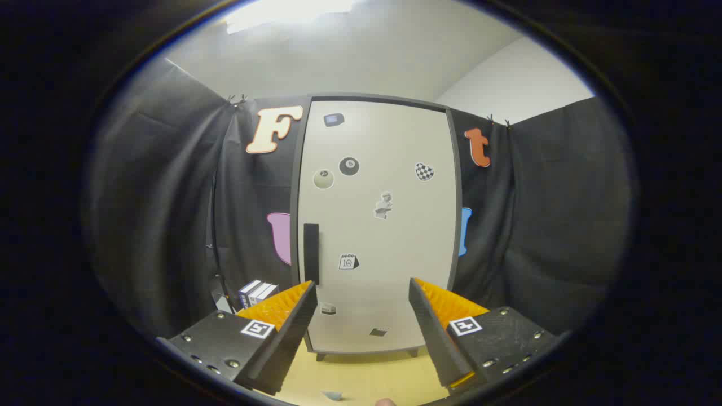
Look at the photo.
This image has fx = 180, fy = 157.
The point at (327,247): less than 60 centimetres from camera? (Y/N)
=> Y
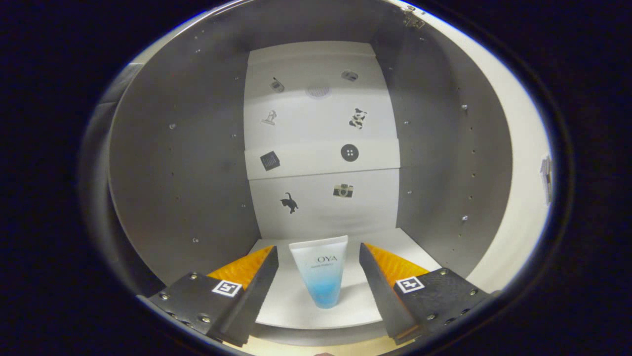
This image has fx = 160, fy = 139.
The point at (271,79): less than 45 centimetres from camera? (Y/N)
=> Y
